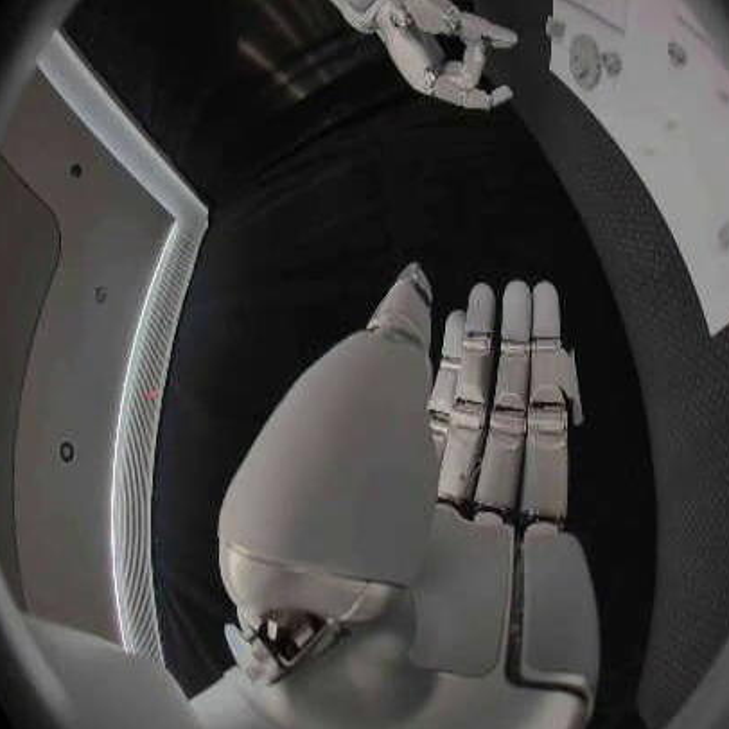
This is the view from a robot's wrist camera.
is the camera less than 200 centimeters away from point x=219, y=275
yes
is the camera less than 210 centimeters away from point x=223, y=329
yes
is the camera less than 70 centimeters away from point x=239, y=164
no
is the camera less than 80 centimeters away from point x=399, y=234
yes
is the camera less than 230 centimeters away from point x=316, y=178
yes
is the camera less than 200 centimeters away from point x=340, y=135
yes
